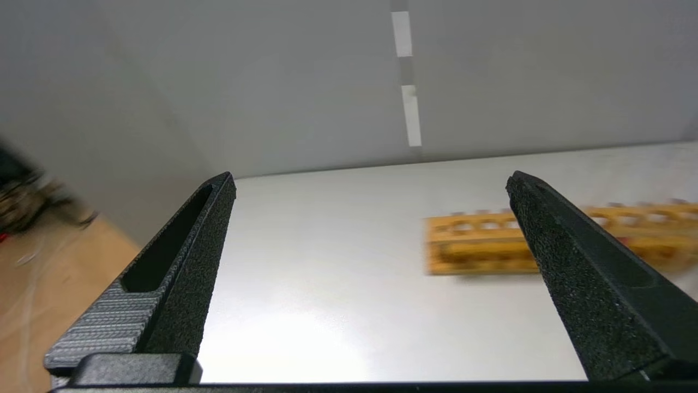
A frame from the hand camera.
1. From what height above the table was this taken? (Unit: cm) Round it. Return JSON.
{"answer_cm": 46}
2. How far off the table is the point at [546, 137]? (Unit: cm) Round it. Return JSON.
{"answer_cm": 4}
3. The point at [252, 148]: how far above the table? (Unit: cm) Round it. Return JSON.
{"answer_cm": 8}
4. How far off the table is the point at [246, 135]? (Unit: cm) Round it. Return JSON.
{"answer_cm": 11}
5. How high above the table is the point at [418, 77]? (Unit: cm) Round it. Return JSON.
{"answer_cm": 17}
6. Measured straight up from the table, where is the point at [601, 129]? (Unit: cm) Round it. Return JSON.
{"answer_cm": 5}
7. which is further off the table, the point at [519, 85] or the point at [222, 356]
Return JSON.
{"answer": "point at [519, 85]"}
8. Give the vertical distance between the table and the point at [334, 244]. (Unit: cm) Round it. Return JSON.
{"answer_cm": 0}
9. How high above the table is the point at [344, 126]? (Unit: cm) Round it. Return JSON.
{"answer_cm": 10}
